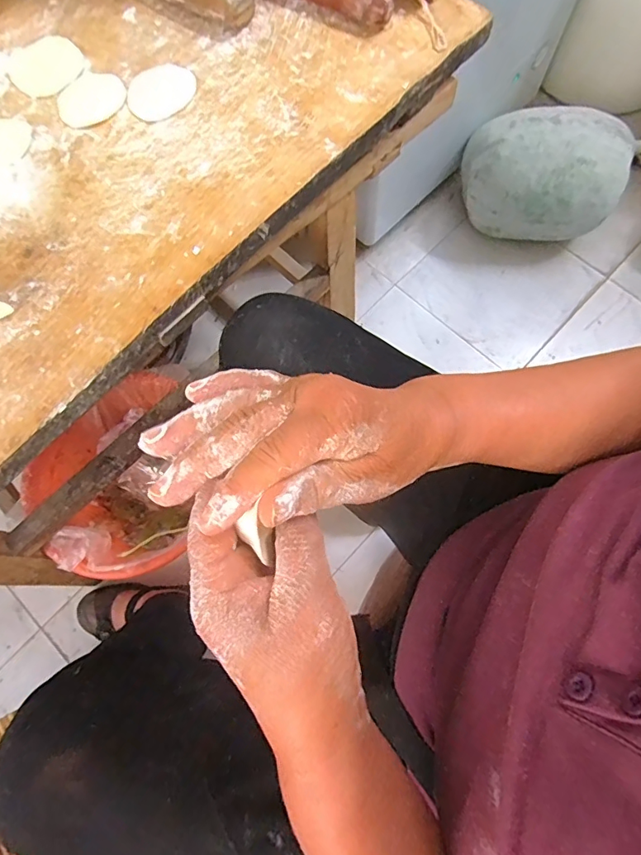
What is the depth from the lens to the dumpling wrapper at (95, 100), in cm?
46.3
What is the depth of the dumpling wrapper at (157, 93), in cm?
46.3
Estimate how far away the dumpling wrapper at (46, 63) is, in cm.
47.4
